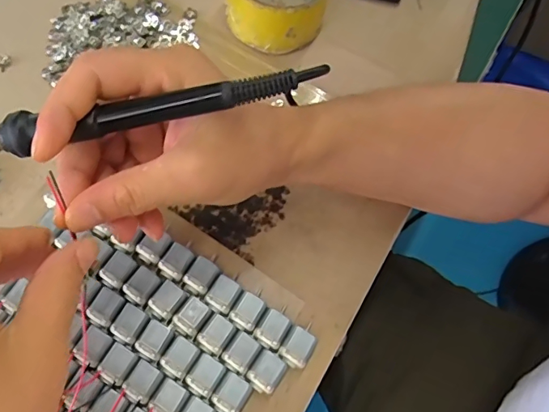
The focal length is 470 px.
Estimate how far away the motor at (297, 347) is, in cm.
30.6
